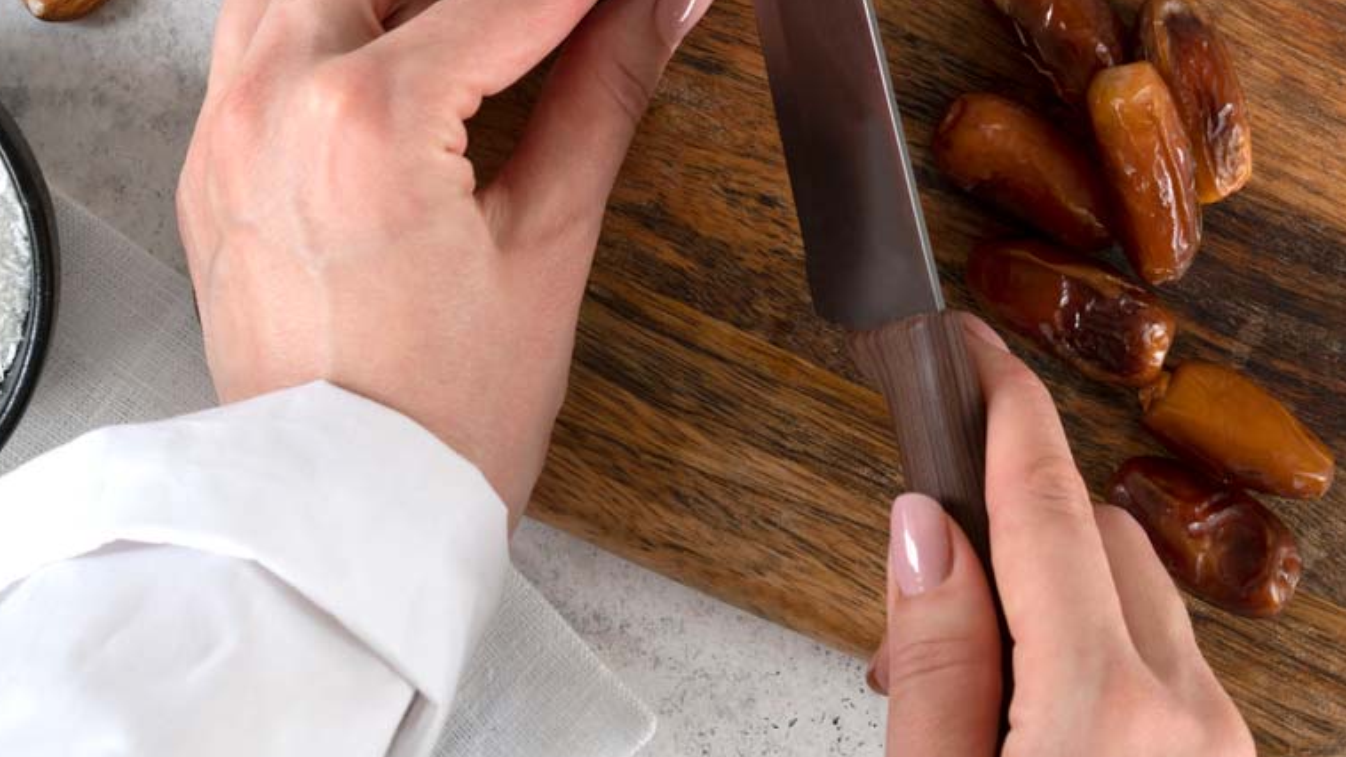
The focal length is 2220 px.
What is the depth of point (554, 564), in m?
0.443
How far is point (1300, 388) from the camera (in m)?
0.429
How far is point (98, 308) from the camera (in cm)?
42.9
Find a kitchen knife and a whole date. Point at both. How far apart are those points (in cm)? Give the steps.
Kitchen knife: at (831, 47), depth ≈ 38.5 cm
Whole date: at (1073, 308), depth ≈ 40.6 cm
Gap across the image ≈ 6.5 cm
Depth gap = 40.6 - 38.5 = 2.1 cm
Distance = √(gap across the image² + depth gap²) = √(6.5² + 2.1²) = 6.8 cm
